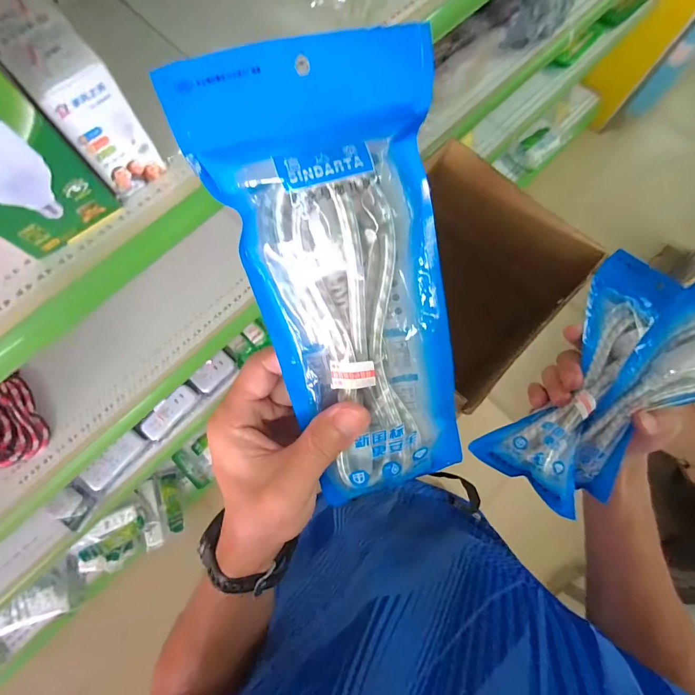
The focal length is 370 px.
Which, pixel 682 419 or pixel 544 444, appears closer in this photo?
pixel 544 444

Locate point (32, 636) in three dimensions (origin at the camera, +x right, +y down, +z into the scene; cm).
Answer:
(-102.7, 94.1, 120.9)

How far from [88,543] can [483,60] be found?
1.709 metres

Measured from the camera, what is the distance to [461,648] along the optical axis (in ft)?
0.765

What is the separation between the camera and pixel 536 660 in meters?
0.219

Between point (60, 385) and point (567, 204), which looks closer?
point (60, 385)

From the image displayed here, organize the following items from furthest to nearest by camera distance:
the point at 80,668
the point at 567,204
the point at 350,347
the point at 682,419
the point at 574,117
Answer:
the point at 567,204 > the point at 574,117 > the point at 80,668 > the point at 682,419 > the point at 350,347

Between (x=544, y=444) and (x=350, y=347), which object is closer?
(x=350, y=347)

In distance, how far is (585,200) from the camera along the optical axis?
75.97 inches

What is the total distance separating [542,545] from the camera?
76.0cm

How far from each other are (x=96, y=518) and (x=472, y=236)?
1.166 m

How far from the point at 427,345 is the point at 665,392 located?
0.240 m

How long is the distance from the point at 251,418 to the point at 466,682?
19.4cm

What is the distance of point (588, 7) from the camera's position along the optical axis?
965mm

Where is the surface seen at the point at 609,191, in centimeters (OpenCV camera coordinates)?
(133.1, -79.2, 188.3)

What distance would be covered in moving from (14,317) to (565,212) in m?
2.316

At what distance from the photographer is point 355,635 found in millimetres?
255

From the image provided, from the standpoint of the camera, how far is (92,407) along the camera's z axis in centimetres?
67.7

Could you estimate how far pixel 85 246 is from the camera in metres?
0.396

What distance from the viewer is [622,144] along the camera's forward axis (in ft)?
5.846

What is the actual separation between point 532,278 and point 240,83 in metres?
0.830

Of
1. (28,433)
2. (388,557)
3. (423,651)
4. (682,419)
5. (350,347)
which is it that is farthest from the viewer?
(682,419)

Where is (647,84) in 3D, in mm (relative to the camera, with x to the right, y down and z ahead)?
(1296, -1137, 1605)
